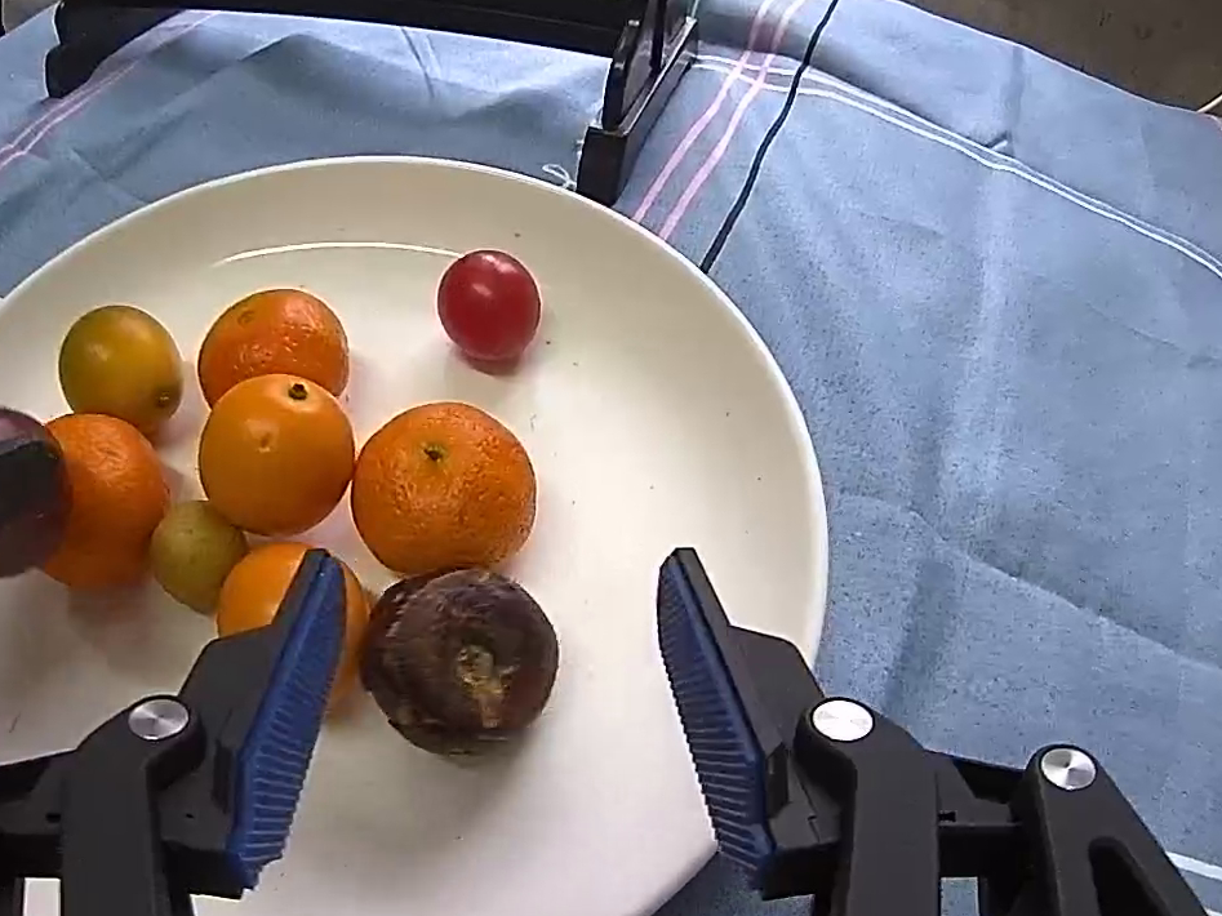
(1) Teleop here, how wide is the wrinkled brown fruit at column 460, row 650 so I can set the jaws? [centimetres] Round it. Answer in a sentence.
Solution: From the image, the width of the wrinkled brown fruit at column 460, row 650 is estimated at 4cm.
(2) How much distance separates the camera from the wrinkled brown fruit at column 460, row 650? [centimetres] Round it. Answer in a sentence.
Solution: The wrinkled brown fruit at column 460, row 650 appears at a camera distance of 16cm.
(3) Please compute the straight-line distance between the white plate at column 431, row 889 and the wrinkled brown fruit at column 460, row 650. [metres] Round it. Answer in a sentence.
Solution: The Euclidean distance from the white plate at column 431, row 889 to the wrinkled brown fruit at column 460, row 650 measures 0.05m.
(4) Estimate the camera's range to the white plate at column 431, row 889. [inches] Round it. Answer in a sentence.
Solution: In this image, the depth of the white plate at column 431, row 889 is roughly 5in.
